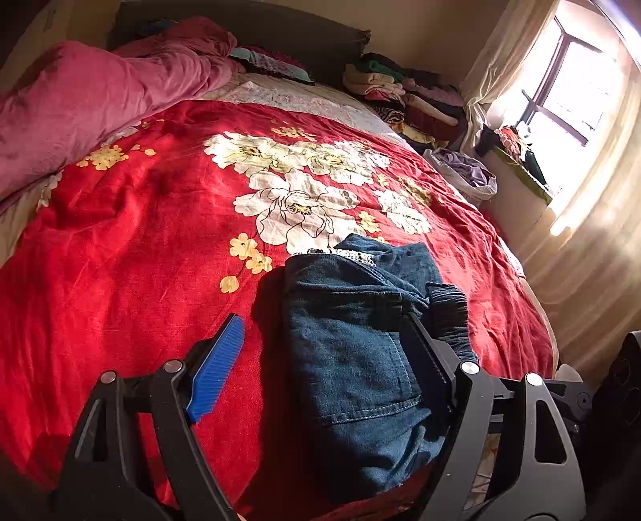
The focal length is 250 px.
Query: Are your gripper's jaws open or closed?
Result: Open
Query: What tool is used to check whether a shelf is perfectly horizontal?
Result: A spirit level
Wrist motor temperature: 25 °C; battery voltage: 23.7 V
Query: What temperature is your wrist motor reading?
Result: My wrist motor is reading 25 °C.
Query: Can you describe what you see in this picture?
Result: A folded denim garment lies on a bed with a red floral cover, between two black gripper jaws, with a pink cover, piled clothes and a curtained window behind.
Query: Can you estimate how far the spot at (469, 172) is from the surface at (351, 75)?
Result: 1.152 m
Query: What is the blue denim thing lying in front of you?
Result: It is a folded denim garment.
